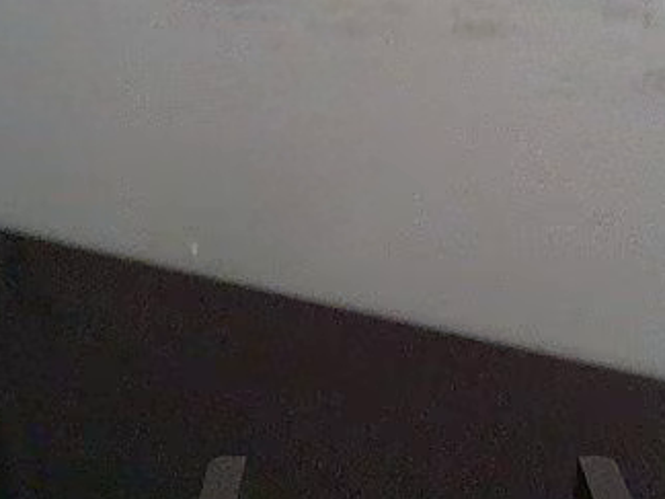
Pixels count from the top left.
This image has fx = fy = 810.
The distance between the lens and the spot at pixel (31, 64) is 44.4 centimetres.
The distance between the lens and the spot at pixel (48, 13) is 42.6 centimetres.
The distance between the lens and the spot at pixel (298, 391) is 38.8 centimetres.
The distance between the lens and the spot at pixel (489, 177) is 39.8 centimetres.
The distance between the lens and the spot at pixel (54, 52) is 43.6 centimetres.
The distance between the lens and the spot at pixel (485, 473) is 35.1 centimetres.
